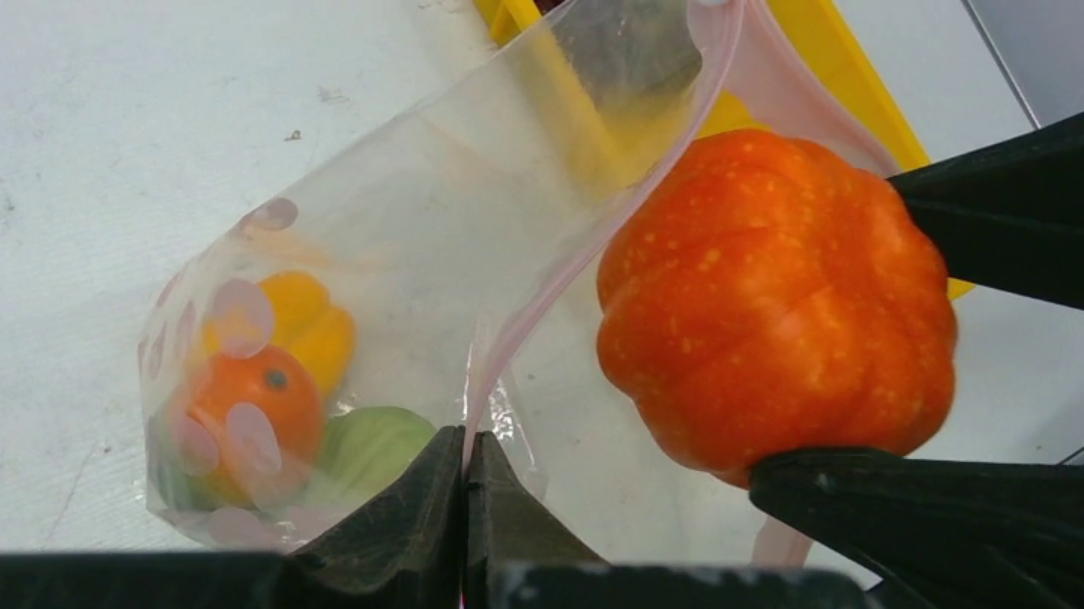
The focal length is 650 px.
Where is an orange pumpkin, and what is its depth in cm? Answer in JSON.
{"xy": [775, 336], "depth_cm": 11.6}
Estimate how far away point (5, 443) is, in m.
0.33
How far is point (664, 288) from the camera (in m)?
0.12
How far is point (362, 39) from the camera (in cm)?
43.4
